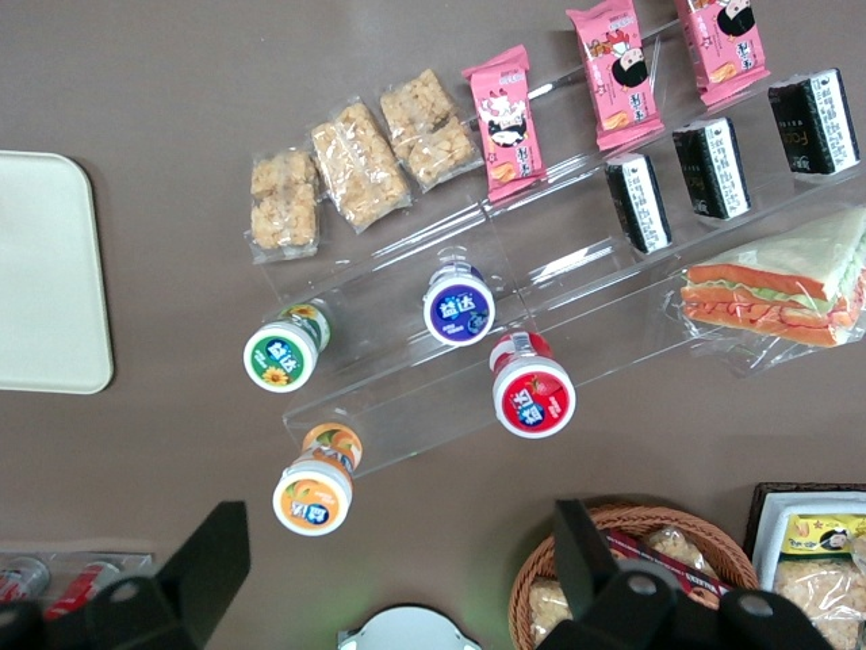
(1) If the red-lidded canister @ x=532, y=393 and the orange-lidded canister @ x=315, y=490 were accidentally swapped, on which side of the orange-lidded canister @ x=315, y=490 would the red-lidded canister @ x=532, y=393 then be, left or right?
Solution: Left.
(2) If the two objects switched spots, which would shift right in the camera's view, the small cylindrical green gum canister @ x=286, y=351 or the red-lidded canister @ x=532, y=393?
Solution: The small cylindrical green gum canister.
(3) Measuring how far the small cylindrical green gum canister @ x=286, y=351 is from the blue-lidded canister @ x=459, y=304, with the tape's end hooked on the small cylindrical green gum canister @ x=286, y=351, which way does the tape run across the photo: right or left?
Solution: Right.
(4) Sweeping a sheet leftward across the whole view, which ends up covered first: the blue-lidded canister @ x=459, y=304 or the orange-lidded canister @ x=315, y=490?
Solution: The blue-lidded canister.
